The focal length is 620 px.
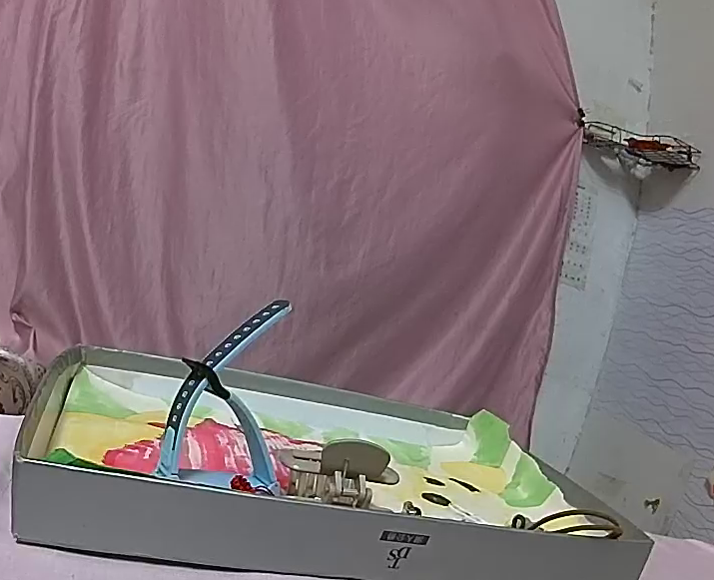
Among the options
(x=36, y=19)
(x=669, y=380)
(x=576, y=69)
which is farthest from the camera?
(x=576, y=69)

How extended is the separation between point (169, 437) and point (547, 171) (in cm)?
147.4

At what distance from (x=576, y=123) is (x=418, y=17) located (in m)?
0.48

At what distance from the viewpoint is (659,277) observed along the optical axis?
59.83 inches

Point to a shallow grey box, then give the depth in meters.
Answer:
(294,549), 0.235 meters

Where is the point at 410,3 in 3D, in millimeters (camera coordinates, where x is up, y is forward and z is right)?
(704, 1391, 172)

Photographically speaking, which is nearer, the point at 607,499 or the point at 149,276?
the point at 149,276

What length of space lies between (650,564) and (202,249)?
1142 millimetres

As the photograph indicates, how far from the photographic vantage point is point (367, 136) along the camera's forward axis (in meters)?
1.38

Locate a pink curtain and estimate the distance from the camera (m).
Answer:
(144, 75), 1.283 m

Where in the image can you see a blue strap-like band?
(224,394)

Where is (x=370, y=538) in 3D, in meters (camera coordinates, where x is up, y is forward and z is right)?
(-0.103, 0.245, 0.009)

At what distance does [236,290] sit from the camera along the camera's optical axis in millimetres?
1368

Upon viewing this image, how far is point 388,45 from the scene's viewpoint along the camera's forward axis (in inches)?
54.47

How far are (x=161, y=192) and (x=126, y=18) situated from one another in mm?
437

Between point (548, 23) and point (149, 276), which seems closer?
point (149, 276)

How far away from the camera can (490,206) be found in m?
1.49

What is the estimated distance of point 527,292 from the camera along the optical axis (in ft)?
5.07

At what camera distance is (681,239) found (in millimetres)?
1459

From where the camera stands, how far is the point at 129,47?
4.182 feet
